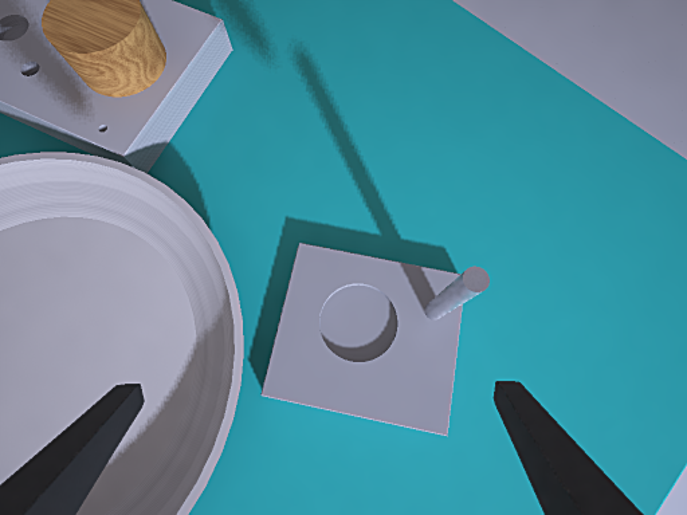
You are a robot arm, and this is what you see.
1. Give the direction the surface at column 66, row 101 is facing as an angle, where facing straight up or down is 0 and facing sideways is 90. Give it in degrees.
about 0°
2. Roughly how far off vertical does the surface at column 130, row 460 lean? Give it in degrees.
about 90°
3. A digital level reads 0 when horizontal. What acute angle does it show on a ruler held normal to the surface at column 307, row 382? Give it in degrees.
about 90°
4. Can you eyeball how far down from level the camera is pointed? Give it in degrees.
about 73°
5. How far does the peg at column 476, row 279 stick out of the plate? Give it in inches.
about 3 inches
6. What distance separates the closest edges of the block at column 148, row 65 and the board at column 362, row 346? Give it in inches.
about 4 inches
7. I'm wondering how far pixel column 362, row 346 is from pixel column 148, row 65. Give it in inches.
about 8 inches
